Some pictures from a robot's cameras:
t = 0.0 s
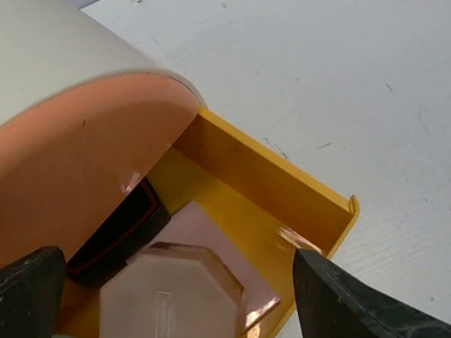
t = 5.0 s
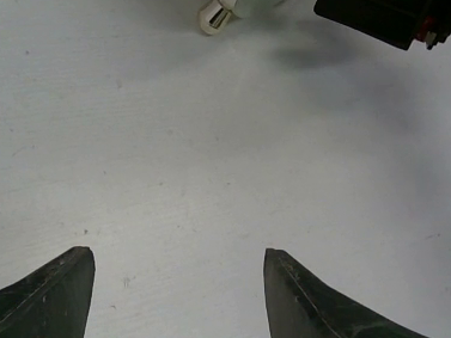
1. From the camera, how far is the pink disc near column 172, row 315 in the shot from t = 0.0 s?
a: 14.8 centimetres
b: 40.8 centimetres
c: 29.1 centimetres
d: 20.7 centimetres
d
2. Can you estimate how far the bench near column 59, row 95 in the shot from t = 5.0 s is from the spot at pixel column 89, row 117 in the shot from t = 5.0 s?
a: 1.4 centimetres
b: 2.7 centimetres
b
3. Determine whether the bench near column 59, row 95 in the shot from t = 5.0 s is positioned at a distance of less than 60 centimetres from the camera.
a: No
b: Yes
b
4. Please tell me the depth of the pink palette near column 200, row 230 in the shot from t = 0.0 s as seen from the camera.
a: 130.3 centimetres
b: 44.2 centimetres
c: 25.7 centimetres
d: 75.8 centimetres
c
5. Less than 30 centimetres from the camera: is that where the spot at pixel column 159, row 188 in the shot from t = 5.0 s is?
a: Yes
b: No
b
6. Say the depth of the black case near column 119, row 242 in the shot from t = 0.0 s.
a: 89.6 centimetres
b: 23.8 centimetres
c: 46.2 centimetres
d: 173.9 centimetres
b
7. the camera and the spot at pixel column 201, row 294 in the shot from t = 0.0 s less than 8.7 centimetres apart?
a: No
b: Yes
a
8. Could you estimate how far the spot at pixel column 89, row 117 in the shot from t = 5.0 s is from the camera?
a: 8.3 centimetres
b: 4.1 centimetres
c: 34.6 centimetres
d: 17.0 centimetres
c
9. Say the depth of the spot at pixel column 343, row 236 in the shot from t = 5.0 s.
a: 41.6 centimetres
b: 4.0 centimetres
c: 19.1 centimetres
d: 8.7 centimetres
a
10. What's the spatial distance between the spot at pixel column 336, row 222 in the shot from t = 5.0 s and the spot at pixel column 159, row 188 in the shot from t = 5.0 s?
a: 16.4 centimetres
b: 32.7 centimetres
a
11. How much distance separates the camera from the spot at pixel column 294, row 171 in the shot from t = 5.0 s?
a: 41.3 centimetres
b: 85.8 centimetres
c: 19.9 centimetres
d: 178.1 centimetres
a
